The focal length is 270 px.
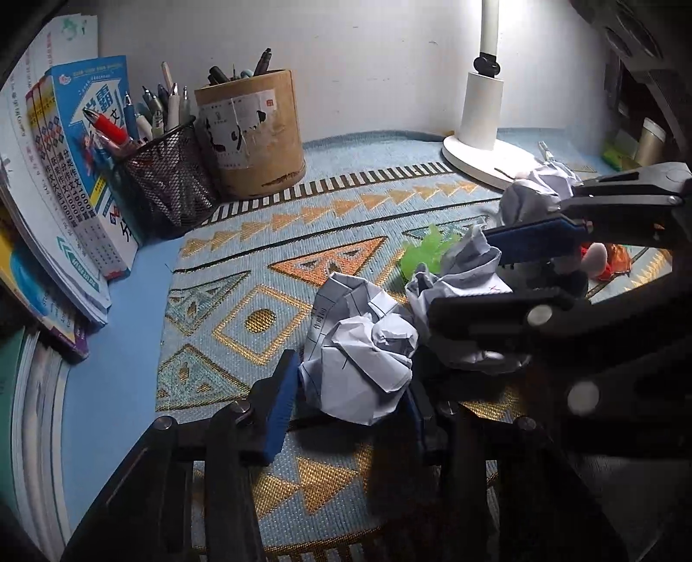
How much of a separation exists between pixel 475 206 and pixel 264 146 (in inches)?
7.92

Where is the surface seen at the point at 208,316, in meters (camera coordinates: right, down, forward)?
(-0.088, 0.018, 0.158)

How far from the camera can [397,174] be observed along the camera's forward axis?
0.26 meters

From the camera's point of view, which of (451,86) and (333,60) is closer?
(333,60)

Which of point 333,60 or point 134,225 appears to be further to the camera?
point 333,60

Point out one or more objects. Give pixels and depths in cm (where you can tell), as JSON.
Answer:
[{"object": "brown round pen pot", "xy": [250, 135], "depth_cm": 19.6}, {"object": "patterned mat", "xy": [303, 242], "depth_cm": 19.6}, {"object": "mesh pen holder", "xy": [168, 181]}]

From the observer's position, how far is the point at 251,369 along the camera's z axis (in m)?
0.13

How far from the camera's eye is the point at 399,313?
12.1cm

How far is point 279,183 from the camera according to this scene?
0.24 meters

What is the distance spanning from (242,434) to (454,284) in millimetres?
96

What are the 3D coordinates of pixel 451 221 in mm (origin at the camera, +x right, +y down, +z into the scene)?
(90, -56, 204)

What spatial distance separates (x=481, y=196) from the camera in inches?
9.06

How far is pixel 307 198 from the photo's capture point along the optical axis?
237 millimetres

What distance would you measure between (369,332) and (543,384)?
109mm

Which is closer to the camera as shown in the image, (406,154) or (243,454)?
(243,454)

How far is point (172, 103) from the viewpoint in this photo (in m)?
0.17

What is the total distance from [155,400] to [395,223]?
0.698 ft

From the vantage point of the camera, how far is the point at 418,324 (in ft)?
0.36
